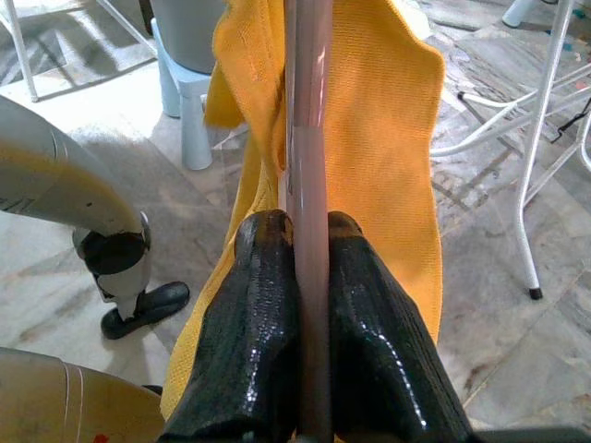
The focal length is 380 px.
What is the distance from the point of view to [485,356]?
0.870 m

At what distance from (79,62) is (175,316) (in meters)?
0.931

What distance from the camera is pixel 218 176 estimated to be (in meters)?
1.043

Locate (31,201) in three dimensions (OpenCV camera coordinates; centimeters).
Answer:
(-25.5, -1.6, 36.5)

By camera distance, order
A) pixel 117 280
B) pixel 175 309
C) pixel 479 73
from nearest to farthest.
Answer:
pixel 117 280 → pixel 175 309 → pixel 479 73

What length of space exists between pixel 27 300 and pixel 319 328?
0.965 metres

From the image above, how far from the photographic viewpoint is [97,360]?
30.16 inches

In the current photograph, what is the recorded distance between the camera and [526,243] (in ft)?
3.138

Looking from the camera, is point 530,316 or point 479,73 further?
point 479,73

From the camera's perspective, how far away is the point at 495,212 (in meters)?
1.094

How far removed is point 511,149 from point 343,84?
1.339 m

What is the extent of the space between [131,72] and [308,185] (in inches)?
53.21

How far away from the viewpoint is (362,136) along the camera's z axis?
132mm

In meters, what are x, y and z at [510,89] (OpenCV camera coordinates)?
(0.816, -0.484, 1.418)

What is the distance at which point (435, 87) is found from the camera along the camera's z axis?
5.37 inches

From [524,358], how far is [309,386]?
1025 mm

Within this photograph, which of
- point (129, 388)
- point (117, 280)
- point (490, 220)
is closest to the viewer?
point (129, 388)

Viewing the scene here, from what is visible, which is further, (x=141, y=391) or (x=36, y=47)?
(x=36, y=47)

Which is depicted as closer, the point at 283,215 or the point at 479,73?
the point at 283,215

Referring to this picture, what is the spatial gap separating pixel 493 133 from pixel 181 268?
32.50 inches

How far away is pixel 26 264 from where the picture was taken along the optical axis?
85.8cm

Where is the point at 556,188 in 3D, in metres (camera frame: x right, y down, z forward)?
(0.824, -0.092, 1.179)

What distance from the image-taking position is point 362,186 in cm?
13.2
